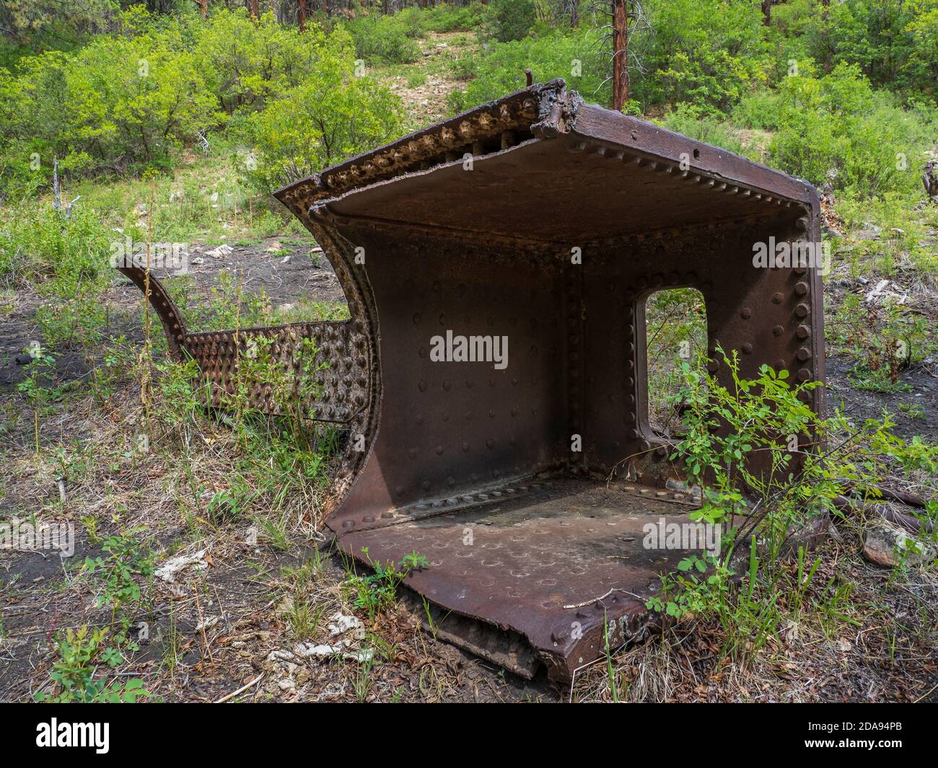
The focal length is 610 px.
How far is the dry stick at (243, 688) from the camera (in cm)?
200.6
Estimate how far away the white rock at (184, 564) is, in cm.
284.2
